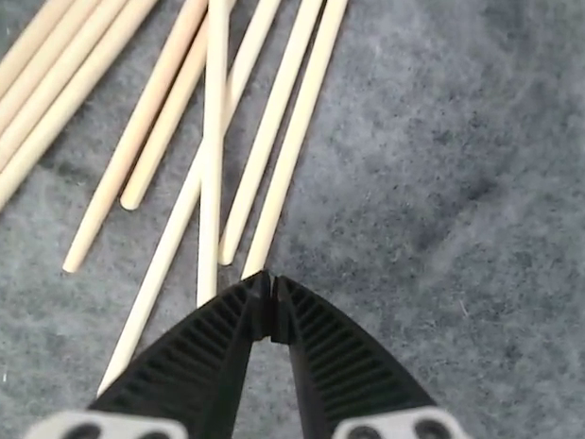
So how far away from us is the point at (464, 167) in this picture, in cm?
14.0 cm.
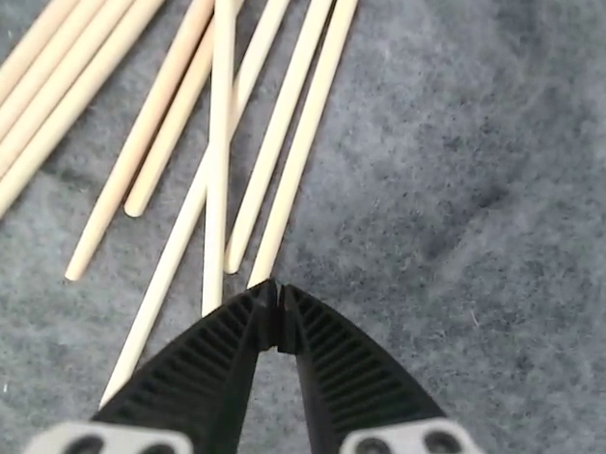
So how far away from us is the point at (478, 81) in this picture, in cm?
13.6 cm.
